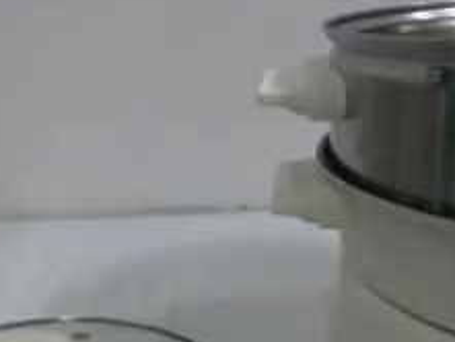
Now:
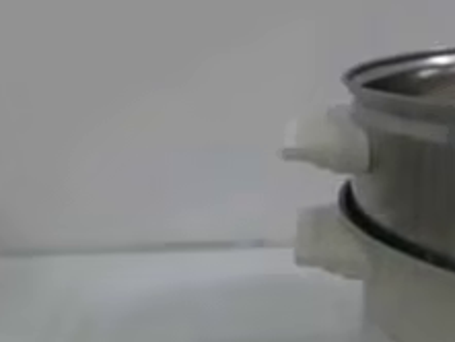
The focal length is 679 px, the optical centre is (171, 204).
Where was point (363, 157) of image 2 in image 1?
[340, 102]
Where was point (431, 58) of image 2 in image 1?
[412, 13]
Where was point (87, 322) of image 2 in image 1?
[66, 284]
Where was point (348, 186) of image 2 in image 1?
[327, 139]
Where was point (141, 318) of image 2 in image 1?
[121, 279]
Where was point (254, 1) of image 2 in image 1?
out of view
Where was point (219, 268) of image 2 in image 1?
[201, 232]
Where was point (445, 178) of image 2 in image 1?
[423, 118]
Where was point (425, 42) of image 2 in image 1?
out of view
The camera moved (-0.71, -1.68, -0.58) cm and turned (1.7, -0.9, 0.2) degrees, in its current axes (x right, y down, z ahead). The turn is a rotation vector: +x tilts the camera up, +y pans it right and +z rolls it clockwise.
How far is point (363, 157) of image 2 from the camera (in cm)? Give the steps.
Match in image 1: (340, 102)
Lens distortion: small
Corrected for the turn = (340, 102) rotated by (-1.7, 0.9, -0.2) degrees = (350, 122)
Parallax in y = 122 - 157 = -35 px
Pixels from centre = 122 - 204 = -82 px
Depth = (focal length × move down - pixels from centre × move ahead) / parallax = (679 × (-1.68) - (-82) × (-0.58)) / (-35) = (-1140.72 - 47.56) / (-35) = -1188.28 / (-35) = 34.0 cm
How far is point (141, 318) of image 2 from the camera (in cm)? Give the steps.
Match in image 1: (121, 279)
Lens distortion: small
Corrected for the turn = (121, 279) rotated by (-1.7, 0.9, -0.2) degrees = (132, 300)
Parallax in y = 300 - 318 = -18 px
Pixels from centre = 300 - 204 = 96 px
Depth = (focal length × move down - pixels from centre × move ahead) / parallax = (679 × (-1.68) - 96 × (-0.58)) / (-18) = (-1140.72 - (-55.68)) / (-18) = -1085.04 / (-18) = 60.3 cm
